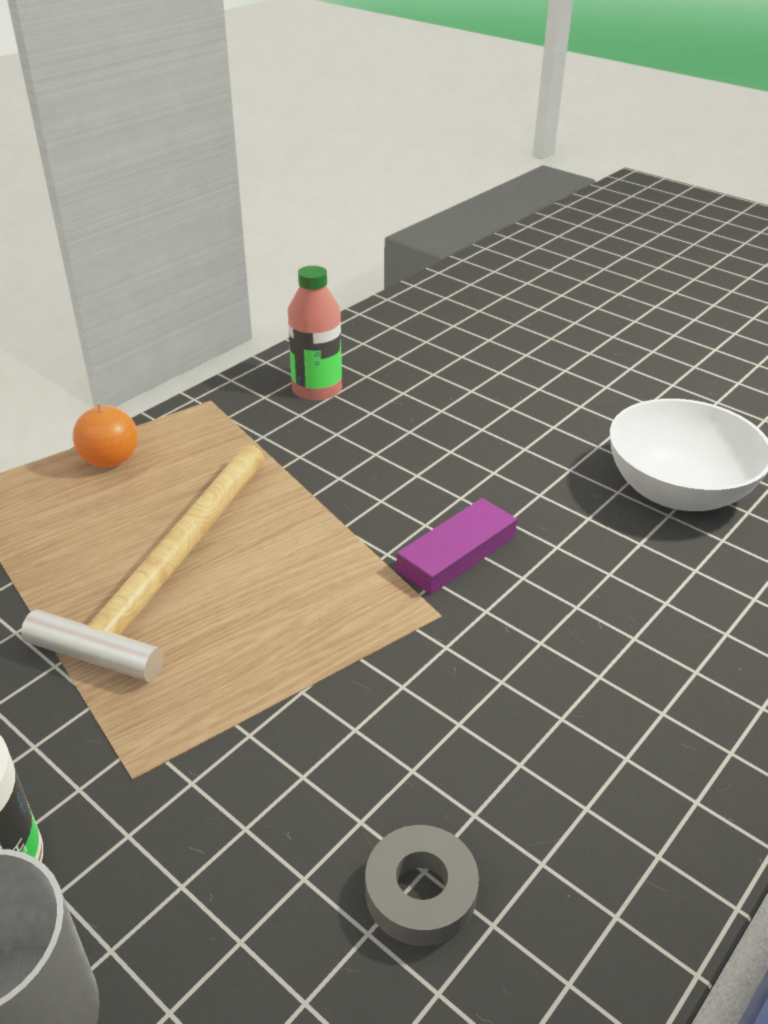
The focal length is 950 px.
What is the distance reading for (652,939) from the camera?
57.0cm

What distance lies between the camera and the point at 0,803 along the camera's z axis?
53.7cm

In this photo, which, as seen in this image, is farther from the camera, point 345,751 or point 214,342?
point 214,342

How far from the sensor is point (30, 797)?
2.105 ft

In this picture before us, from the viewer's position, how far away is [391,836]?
600mm

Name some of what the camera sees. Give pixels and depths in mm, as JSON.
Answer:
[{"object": "block", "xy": [455, 545], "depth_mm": 815}, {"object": "bowl", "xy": [688, 453], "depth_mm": 946}]

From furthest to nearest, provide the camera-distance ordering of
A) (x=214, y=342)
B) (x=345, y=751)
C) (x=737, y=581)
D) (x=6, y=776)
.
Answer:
1. (x=214, y=342)
2. (x=737, y=581)
3. (x=345, y=751)
4. (x=6, y=776)

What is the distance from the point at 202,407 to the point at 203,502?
200mm

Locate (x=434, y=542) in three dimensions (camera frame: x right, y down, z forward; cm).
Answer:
(4.4, 2.6, 81.8)

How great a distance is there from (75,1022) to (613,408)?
2.528ft

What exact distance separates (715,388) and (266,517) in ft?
1.75

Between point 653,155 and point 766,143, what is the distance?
540mm

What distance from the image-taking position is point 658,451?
94.7cm

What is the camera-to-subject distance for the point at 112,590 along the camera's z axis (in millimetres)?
798

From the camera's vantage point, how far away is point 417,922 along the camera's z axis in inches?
21.92

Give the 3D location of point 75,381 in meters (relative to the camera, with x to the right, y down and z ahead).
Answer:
(-0.796, -0.337, 2.449)

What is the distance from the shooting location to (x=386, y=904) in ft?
1.85

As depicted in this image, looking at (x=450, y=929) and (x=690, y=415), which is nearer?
(x=450, y=929)
